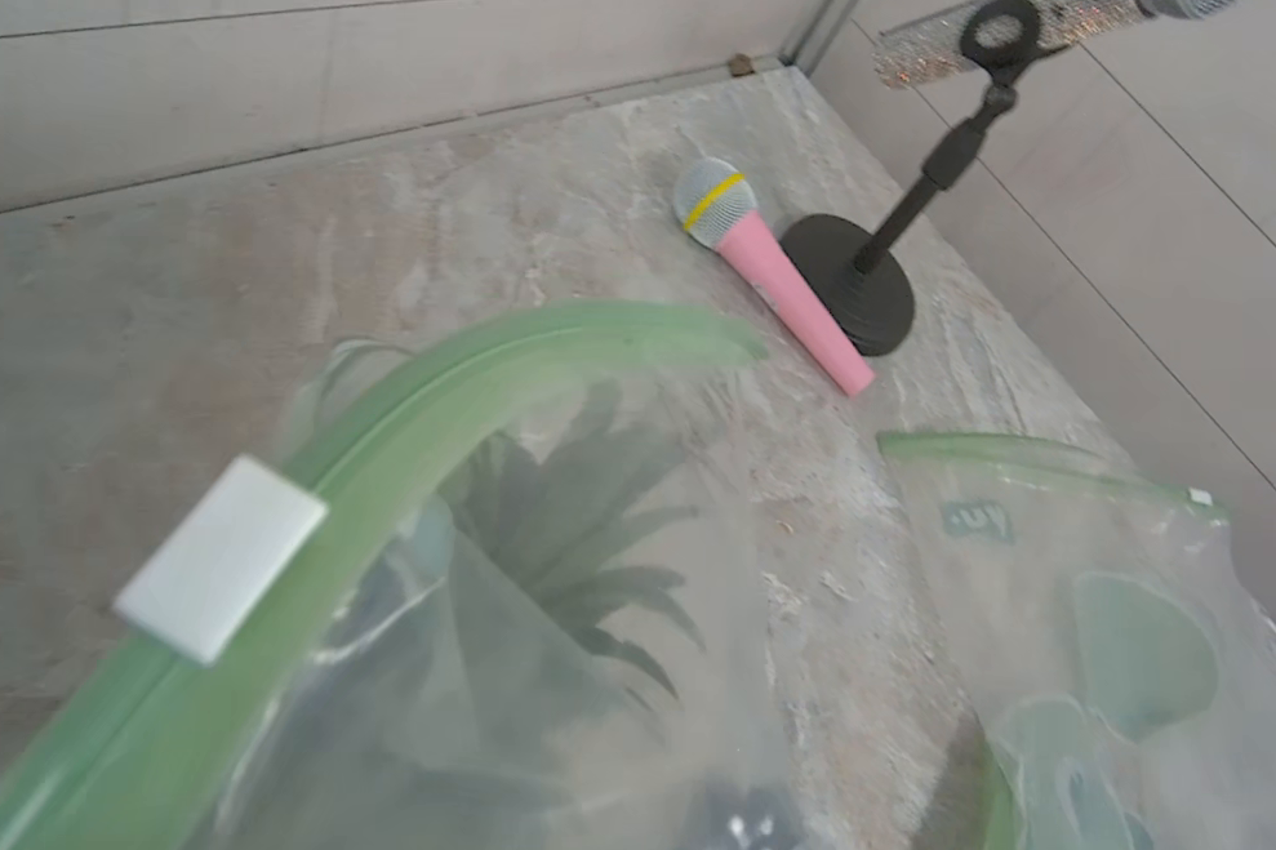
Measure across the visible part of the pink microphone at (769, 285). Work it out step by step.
Real size: about 15.7 cm
Opposite edges: (690, 167), (828, 374)
Apparent size = sqrt((828 - 690)^2 + (374 - 167)^2) = 249 px
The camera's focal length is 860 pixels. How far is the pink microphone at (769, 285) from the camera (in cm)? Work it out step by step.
Distance from the camera = focal length * real size / apparent size = 860 * 15.7 / 249 = 54.2 cm
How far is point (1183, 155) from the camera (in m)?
0.66
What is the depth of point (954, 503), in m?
0.56
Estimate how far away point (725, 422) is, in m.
0.49
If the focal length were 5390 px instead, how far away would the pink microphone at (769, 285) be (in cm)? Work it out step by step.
Distance from the camera = focal length * real size / apparent size = 5390 * 15.7 / 249 = 339.9 cm
